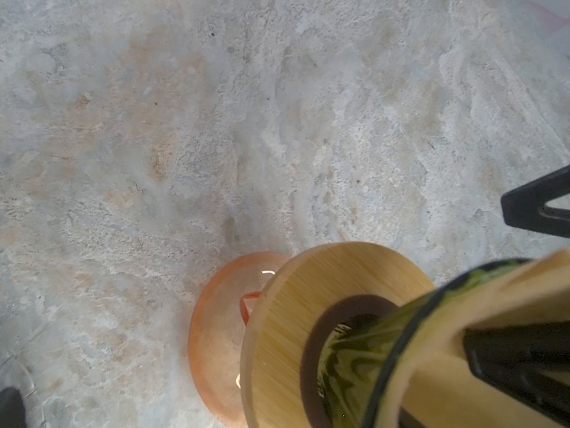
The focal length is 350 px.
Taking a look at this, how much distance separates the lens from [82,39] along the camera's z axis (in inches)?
7.87

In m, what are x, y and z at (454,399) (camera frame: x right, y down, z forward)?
(0.057, 0.061, 0.146)

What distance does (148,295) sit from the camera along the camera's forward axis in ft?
0.680

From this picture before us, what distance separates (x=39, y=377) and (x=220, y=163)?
0.167 meters

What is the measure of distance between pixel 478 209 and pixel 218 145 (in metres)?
0.234

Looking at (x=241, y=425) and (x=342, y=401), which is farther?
(x=241, y=425)

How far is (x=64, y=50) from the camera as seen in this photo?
0.194 metres

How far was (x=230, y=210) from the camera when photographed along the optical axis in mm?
240

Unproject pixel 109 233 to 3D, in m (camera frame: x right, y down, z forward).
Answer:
(-0.110, 0.012, 0.199)

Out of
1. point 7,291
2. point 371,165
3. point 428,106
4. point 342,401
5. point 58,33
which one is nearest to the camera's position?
point 342,401

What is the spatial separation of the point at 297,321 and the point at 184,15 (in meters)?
0.209

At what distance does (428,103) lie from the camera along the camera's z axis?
33.4 cm

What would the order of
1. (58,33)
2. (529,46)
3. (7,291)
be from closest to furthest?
(7,291), (58,33), (529,46)

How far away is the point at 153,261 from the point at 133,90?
10.7 cm

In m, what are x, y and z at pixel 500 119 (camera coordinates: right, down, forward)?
(0.183, -0.080, 0.371)

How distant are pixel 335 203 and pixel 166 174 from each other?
13.0 centimetres

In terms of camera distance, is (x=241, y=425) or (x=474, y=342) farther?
(x=241, y=425)

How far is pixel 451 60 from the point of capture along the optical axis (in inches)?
13.84

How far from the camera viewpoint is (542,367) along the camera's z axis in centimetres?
12.1

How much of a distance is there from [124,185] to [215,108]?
8.2 cm

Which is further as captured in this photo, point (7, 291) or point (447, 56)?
point (447, 56)

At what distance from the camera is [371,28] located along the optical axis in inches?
12.33

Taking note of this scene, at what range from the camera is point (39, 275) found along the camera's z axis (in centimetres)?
17.7
